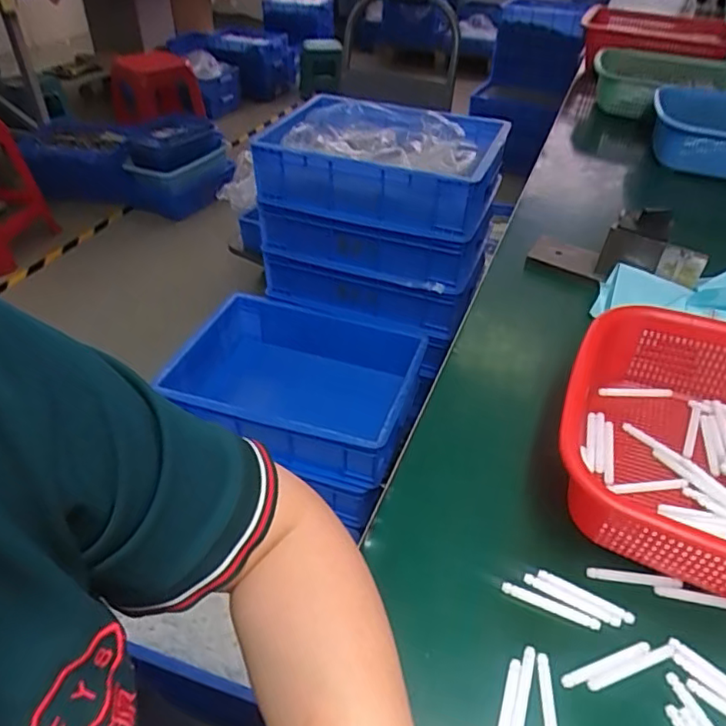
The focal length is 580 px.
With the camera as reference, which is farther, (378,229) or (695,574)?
(378,229)

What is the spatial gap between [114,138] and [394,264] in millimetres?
1683

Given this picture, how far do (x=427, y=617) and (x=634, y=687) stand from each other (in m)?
0.118

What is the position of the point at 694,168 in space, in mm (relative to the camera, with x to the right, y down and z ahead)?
(472, -277, 826)

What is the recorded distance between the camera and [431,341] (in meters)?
1.099

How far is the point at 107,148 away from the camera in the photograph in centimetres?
222.8

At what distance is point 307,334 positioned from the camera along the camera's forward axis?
3.852 feet

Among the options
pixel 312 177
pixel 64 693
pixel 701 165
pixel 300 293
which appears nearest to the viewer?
pixel 64 693

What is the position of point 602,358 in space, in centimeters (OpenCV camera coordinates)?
(19.2, -0.4, 46.5)

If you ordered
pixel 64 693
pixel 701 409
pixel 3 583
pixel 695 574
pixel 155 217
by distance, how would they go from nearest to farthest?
pixel 3 583, pixel 64 693, pixel 695 574, pixel 701 409, pixel 155 217

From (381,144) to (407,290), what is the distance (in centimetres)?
28.3

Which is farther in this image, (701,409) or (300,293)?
(300,293)

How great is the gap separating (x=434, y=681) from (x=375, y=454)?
559 mm

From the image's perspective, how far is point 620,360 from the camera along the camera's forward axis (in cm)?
47.5

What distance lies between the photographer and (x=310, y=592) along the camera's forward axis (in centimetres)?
30.0

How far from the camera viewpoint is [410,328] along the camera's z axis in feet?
3.587

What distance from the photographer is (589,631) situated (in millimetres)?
346

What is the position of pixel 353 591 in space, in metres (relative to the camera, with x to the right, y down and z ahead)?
(-0.005, 0.120, 0.304)

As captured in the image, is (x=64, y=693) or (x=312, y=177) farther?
(x=312, y=177)

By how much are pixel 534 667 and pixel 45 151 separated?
2576mm

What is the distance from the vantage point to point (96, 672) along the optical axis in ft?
0.733

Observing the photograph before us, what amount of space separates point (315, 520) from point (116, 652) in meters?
0.126

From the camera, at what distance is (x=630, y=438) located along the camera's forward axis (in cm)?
44.4
